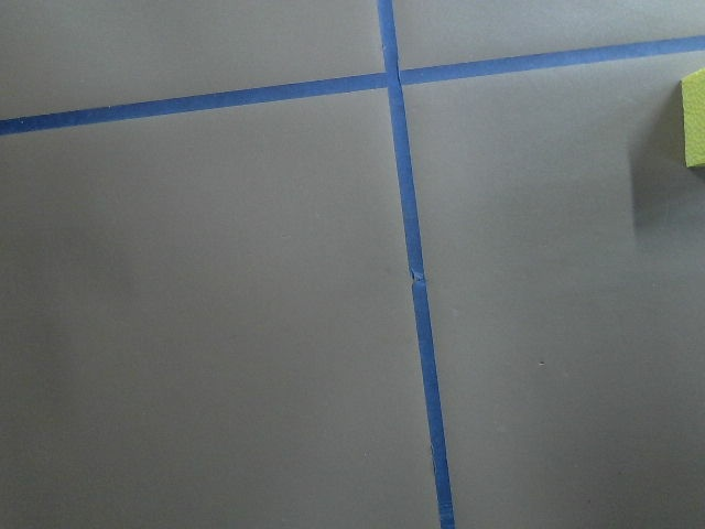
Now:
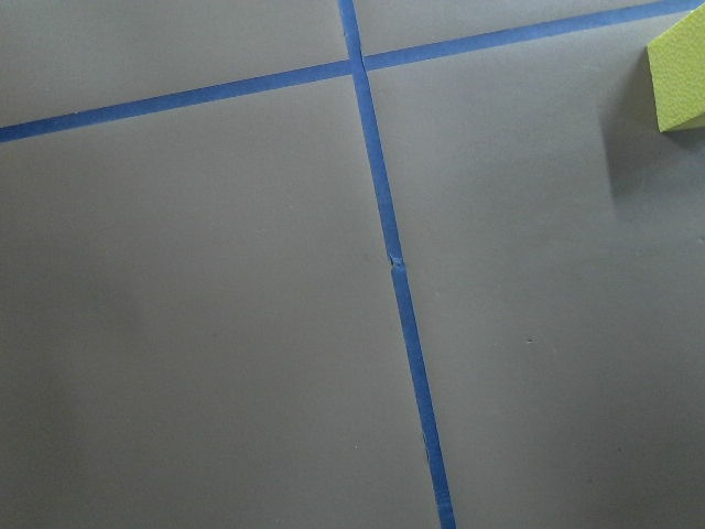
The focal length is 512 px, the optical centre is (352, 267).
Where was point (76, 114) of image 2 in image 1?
[110, 107]
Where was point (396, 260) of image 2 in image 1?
[417, 275]
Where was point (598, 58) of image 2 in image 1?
[632, 89]
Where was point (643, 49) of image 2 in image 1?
[678, 83]
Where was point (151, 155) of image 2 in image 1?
[182, 155]
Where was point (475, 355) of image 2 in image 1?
[487, 373]
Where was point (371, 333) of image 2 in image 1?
[388, 345]
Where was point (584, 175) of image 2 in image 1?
[608, 204]
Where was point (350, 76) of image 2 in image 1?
[385, 89]
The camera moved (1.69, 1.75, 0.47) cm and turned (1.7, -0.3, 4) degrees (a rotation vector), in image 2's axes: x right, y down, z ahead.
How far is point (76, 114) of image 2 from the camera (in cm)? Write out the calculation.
Same point in image 1: (110, 107)
Lens distortion: small
Without the rotation = (110, 107) rotated by (-1.7, 0.3, -4) degrees = (105, 141)
Disparity in x = 105 - 76 = 29 px
Pixels from centre = 105 - 352 = -247 px
Depth = (focal length × move right - pixels from centre × move ahead) / disparity = (512 × 1.69 - (-247) × 0.47) / 29 = (865.28 - (-116.09)) / 29 = 981.37 / 29 = 33.8 cm
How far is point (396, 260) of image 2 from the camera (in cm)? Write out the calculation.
Same point in image 1: (417, 275)
Lens distortion: small
Without the rotation = (417, 275) rotated by (-1.7, 0.3, -4) degrees = (421, 286)
Disparity in y = 286 - 260 = 26 px
Pixels from centre = 286 - 267 = 19 px
Depth = (focal length × move down - pixels from centre × move ahead) / disparity = (512 × 1.75 - 19 × 0.47) / 26 = (896 - 8.93) / 26 = 887.07 / 26 = 34.1 cm
